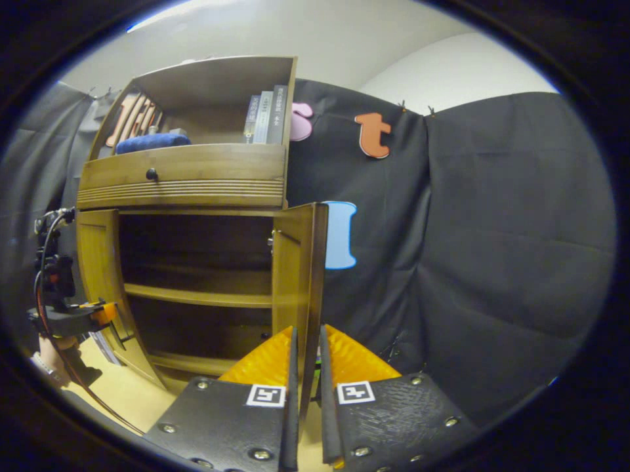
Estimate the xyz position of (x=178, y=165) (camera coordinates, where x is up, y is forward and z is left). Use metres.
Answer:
(0.165, 0.337, 0.271)

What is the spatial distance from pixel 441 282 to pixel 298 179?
31.08 inches

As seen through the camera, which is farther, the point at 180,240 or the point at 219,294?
the point at 180,240

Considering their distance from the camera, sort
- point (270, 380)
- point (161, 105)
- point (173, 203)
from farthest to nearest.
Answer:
point (161, 105)
point (173, 203)
point (270, 380)

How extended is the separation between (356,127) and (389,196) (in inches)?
16.11

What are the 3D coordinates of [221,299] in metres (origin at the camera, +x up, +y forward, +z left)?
(-0.163, 0.419, 0.209)

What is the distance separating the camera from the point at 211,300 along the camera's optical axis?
1.340 ft

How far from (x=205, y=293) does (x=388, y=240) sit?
0.769 m

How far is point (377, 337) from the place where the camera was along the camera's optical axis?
965 millimetres

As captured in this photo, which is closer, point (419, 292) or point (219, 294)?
point (219, 294)

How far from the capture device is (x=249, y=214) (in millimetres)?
380

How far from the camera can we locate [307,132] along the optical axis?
2.698ft

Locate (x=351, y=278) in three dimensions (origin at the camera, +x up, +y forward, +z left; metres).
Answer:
(-0.210, 0.896, -0.162)

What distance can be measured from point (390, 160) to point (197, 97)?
918 mm

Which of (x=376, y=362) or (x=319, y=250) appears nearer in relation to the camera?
(x=376, y=362)

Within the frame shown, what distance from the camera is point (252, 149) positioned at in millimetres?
376

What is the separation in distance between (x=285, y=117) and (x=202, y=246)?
21.01 inches

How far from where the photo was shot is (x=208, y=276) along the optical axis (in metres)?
0.555

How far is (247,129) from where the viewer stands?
1.636 ft

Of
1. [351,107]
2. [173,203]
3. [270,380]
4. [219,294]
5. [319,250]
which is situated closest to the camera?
[270,380]

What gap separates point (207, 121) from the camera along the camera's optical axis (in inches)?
25.50

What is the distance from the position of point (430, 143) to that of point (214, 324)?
1.391 meters

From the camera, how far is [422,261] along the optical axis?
3.016ft
